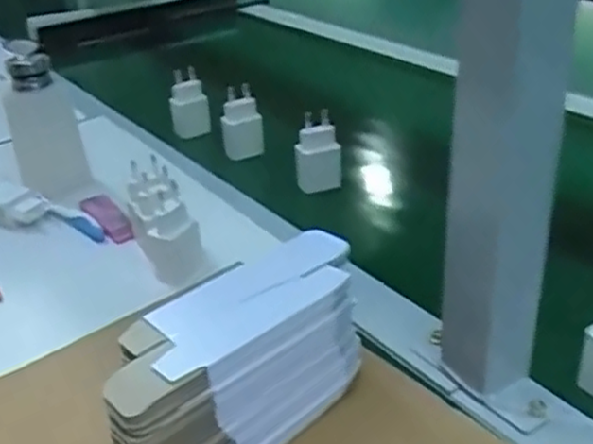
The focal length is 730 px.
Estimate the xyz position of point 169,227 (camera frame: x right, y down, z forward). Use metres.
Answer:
(-0.099, 0.004, 0.566)

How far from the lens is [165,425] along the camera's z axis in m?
0.363

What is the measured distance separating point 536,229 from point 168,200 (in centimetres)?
28.0

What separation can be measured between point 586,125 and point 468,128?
1.064 ft

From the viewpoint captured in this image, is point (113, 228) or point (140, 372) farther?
point (113, 228)

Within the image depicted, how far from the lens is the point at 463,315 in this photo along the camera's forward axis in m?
0.444

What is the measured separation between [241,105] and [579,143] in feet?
1.114

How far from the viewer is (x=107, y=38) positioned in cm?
127.0

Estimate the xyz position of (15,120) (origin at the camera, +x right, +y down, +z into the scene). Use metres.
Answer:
(-0.304, -0.110, 0.777)

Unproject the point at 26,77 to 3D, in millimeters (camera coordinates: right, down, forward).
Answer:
(-259, -138, 689)

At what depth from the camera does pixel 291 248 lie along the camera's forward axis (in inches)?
18.61

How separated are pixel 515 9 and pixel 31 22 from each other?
1060 mm

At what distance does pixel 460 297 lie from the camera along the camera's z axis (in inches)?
17.38

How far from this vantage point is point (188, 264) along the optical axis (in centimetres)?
60.6

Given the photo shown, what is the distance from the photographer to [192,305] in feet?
1.389

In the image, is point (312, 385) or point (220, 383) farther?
point (312, 385)

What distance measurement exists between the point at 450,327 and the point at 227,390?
151 mm

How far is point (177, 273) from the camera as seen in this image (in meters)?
0.606

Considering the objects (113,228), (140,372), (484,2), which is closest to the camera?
(484,2)

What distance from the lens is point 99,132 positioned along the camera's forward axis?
0.936 meters

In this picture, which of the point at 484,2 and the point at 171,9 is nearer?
the point at 484,2

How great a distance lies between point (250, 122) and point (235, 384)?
45.2 centimetres

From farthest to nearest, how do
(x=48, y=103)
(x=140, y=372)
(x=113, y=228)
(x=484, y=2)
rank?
(x=48, y=103)
(x=113, y=228)
(x=140, y=372)
(x=484, y=2)
